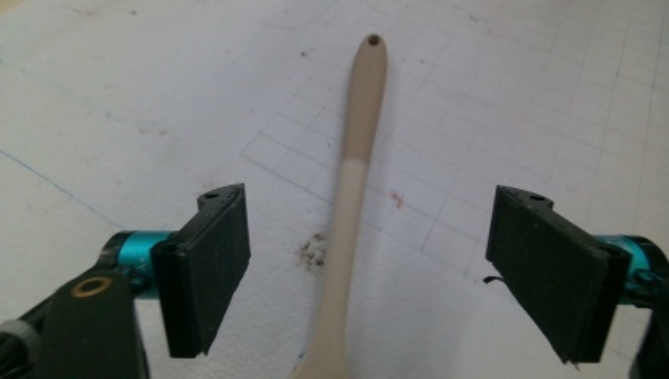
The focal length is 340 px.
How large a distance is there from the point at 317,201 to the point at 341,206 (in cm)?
1.4

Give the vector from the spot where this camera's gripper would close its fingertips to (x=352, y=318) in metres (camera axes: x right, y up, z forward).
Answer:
(-0.001, -0.053, 0.048)

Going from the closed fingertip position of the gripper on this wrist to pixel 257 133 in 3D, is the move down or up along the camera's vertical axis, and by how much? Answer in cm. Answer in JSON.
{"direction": "up", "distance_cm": 4.3}

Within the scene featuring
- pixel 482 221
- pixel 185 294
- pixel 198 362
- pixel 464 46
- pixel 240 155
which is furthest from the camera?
pixel 464 46

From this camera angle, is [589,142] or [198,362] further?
[589,142]

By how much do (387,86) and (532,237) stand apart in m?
0.18

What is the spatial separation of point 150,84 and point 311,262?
0.581ft

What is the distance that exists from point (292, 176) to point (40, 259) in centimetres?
13.8

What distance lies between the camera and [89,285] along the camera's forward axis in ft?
0.20

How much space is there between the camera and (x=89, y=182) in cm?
20.0

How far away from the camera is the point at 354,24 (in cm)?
27.8

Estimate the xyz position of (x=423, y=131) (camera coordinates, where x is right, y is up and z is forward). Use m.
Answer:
(0.057, 0.037, 0.220)

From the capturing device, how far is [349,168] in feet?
0.66

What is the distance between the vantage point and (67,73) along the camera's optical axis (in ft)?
0.82

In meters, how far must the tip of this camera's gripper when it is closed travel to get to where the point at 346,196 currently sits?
0.08

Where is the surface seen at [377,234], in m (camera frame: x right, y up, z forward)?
(0.023, -0.024, 0.184)

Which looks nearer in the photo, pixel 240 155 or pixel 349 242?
pixel 349 242

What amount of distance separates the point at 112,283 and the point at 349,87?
19.8cm

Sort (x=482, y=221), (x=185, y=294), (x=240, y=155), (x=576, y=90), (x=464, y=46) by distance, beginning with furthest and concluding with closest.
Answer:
(x=464, y=46) > (x=576, y=90) > (x=240, y=155) > (x=482, y=221) > (x=185, y=294)

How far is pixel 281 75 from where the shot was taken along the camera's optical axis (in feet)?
0.81

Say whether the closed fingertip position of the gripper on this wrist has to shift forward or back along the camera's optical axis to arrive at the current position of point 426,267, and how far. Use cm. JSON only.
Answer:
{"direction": "forward", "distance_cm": 6.1}

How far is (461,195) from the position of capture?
196 millimetres

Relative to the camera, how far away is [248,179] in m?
0.20

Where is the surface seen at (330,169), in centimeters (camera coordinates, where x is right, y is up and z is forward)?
(-0.3, 1.2, 20.5)

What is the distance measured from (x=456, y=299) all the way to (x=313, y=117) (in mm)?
138

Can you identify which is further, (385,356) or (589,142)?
(589,142)

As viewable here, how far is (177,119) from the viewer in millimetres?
226
